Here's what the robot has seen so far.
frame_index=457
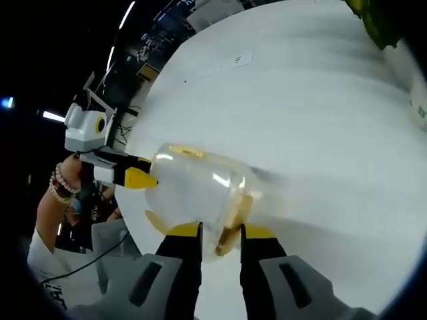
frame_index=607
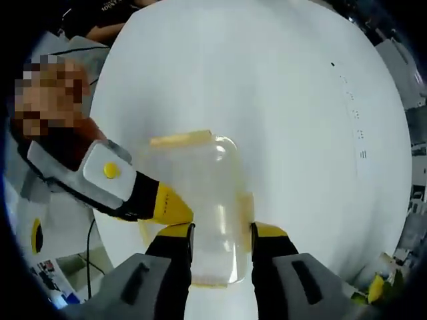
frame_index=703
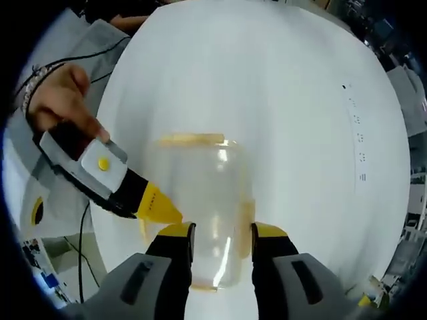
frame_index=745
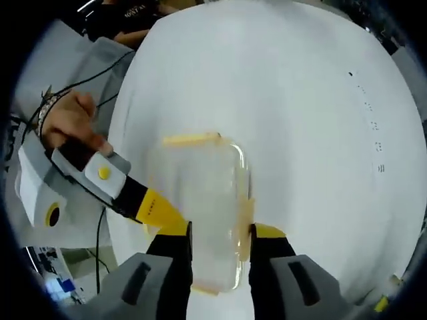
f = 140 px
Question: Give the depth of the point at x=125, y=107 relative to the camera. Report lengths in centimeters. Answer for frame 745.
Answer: 26.7

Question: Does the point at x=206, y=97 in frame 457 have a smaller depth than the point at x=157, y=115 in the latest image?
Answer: No.

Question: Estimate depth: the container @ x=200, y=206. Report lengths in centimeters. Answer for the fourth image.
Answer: 19.9

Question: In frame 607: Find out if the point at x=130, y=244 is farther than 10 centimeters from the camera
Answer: Yes.

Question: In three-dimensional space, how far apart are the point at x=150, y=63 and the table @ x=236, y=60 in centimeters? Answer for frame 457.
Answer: 567.8

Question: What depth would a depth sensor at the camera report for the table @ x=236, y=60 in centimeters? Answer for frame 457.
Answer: 29.0

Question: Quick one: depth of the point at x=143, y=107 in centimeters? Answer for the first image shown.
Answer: 70.7

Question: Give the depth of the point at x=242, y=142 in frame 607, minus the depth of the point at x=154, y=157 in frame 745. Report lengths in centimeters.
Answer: -3.2

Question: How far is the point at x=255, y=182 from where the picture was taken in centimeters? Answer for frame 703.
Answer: 19.6

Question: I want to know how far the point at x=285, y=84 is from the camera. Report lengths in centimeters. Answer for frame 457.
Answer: 19.1

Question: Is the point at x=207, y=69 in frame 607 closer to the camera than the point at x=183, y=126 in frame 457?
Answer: Yes.

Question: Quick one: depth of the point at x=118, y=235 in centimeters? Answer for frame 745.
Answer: 23.2

